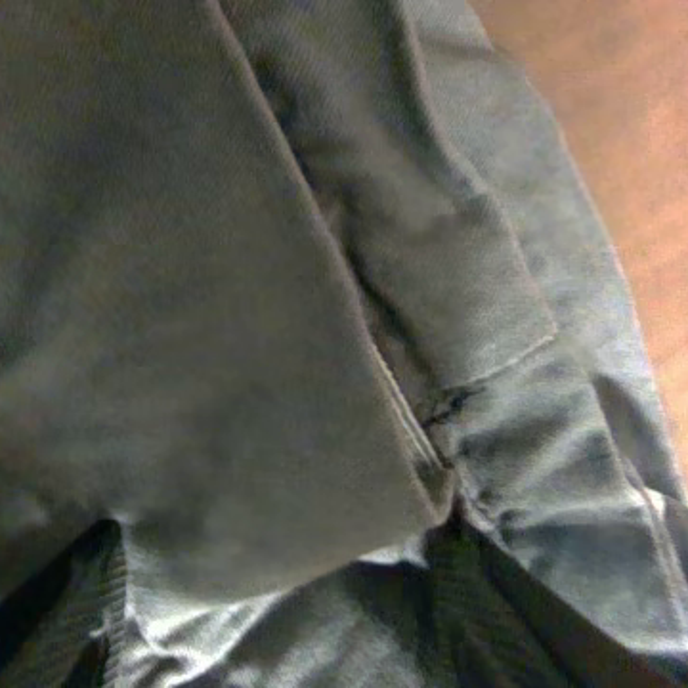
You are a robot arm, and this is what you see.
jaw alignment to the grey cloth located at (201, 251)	1.0 centimeters left, 4.7 centimeters up
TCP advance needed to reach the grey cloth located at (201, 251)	1.1 centimeters
